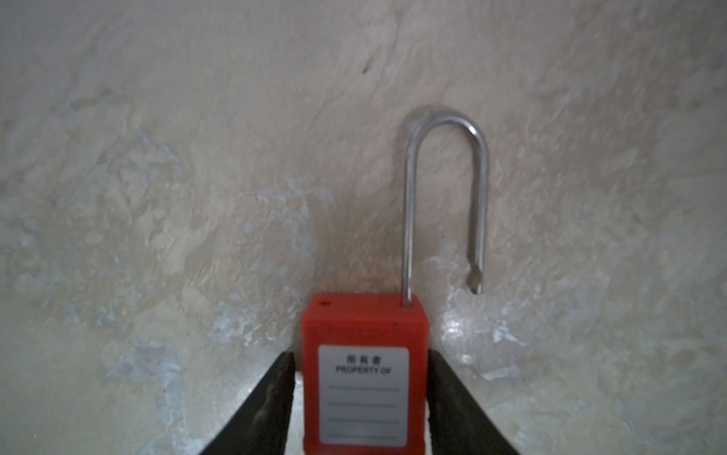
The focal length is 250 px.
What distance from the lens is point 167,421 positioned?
10.5 cm

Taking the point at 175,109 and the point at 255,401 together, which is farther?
the point at 175,109

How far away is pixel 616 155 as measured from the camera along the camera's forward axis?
0.287ft

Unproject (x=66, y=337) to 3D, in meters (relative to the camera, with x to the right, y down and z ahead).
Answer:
(-0.118, 0.043, 0.103)

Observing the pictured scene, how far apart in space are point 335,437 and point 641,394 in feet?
0.38

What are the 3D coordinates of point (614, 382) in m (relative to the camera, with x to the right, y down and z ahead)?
(0.097, 0.056, 0.097)

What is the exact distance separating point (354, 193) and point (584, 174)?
8.0cm

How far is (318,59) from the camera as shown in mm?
87

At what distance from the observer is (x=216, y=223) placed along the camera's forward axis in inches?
3.74

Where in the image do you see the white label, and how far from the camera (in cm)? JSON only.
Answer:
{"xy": [364, 396], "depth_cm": 7.8}

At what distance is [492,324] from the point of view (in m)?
0.10

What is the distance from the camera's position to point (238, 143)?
9.1 centimetres

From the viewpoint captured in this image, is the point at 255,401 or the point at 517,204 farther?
the point at 517,204

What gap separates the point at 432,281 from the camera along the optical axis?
0.09 metres

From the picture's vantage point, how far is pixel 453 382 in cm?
7.6

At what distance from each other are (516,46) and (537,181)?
4.3 cm

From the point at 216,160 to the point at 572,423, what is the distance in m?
0.16
